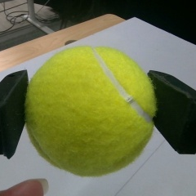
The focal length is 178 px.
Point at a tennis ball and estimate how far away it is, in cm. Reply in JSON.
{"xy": [88, 110], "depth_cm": 5.8}
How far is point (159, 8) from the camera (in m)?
1.110
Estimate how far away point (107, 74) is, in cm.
6.1
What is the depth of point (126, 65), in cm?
6.7
